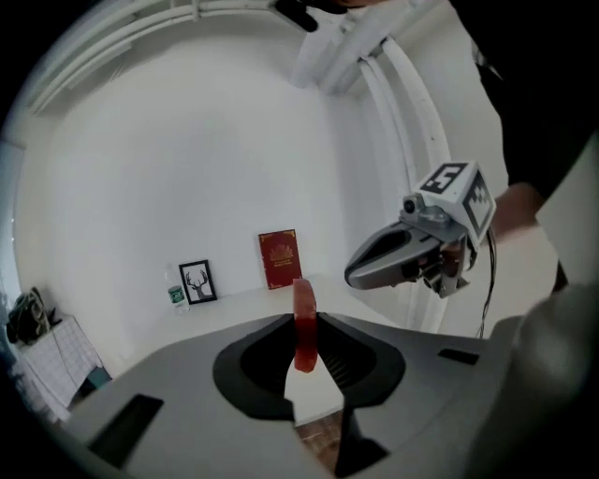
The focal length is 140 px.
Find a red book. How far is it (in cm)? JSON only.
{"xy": [278, 260], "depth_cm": 65.7}
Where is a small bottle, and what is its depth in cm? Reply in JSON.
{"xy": [176, 294], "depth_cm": 45.7}
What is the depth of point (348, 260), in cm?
82.7
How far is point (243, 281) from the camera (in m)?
0.657
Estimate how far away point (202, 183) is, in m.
0.563
